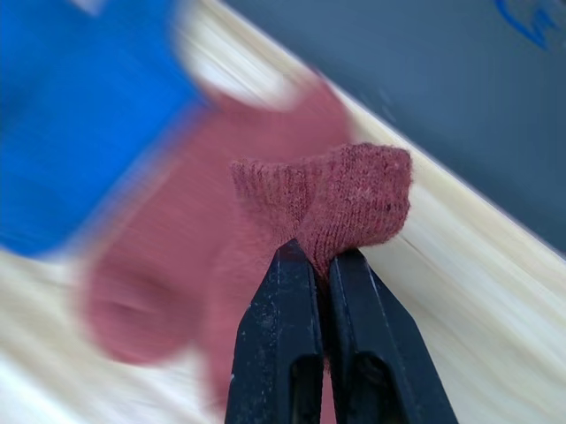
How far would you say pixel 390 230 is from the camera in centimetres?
7.8

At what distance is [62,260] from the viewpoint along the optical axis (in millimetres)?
191

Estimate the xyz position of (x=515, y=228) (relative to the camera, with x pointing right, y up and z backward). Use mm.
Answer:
(128, -10, -190)

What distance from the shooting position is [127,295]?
0.19 metres

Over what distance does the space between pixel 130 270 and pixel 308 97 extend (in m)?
0.13

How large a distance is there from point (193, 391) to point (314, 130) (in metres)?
0.16

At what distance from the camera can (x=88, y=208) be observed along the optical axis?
19.0cm

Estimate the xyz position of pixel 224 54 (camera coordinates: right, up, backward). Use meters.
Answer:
(-0.034, 0.089, -0.196)

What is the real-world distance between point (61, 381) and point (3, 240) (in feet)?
0.28

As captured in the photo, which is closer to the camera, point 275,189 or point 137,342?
point 275,189

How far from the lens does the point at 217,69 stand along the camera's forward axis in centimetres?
19.5

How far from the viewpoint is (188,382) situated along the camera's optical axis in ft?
0.62

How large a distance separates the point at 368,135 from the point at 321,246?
129 mm

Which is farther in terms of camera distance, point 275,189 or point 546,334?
point 546,334

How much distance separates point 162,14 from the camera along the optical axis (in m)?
0.19

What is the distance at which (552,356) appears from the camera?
19.1 cm

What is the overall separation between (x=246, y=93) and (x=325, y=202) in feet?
0.44

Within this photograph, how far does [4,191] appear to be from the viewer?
0.19m

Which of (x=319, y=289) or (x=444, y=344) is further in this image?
(x=444, y=344)

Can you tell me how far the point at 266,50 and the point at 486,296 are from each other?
7.26 inches

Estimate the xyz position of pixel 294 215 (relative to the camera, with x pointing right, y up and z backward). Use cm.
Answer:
(0.3, -0.1, -9.3)
